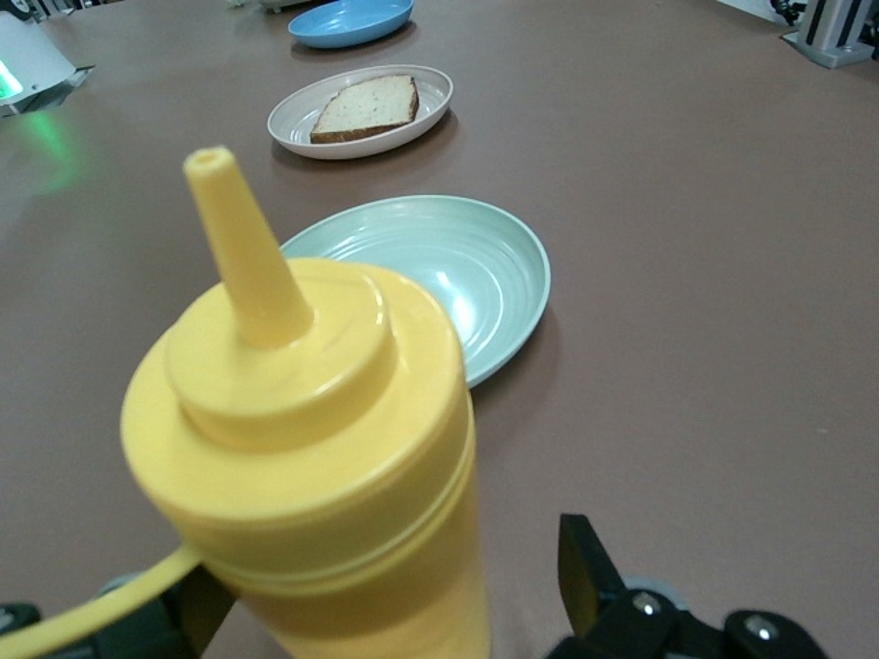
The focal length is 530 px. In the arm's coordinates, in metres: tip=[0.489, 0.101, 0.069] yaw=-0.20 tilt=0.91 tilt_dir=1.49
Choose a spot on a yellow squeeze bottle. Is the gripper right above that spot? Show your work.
Yellow squeeze bottle: pixel (300, 438)
Going straight down, the gripper lands at: (407, 525)
Error right in the picture ≈ 0.004 m
Error up in the picture ≈ -0.031 m, ignoring height (the point only appears above the landing spot because of the viewpoint)
Picture right, in the arm's axes = (cos(yaw), sin(yaw)) = (cos(-0.20), sin(-0.20)) = (0.980, -0.199)
Picture up, in the arm's axes = (-sin(yaw), cos(yaw)) = (0.199, 0.980)
Move = error right × picture right + error up × picture up = 0.004 × (0.980, -0.199) + (-0.031) × (0.199, 0.980) = (-0.002, -0.031) m
New position = tip + move = (0.489, 0.101) + (-0.002, -0.031) = (0.487, 0.070) m
Distance to move = √((-0.002)² + (-0.031)²) = 0.031 m
Lined up (within 0.02 m)? 0.031 ≥ 0.02, so no
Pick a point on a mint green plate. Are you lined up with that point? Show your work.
Mint green plate: pixel (474, 254)
Going straight down, the gripper lands at: (407, 525)
Error right in the picture ≈ 0.025 m
Error up in the picture ≈ 0.227 m
Picture right, in the arm's axes = (cos(yaw), sin(yaw)) = (cos(-0.20), sin(-0.20)) = (0.980, -0.199)
Picture up, in the arm's axes = (-sin(yaw), cos(yaw)) = (0.199, 0.980)
Move = error right × picture right + error up × picture up = 0.025 × (0.980, -0.199) + 0.227 × (0.199, 0.980) = (0.070, 0.217) m
New position = tip + move = (0.489, 0.101) + (0.070, 0.217) = (0.559, 0.318) m
Distance to move = √(0.070² + 0.217²) = 0.228 m
Lined up (within 0.02 m)? 0.228 ≥ 0.02, so no
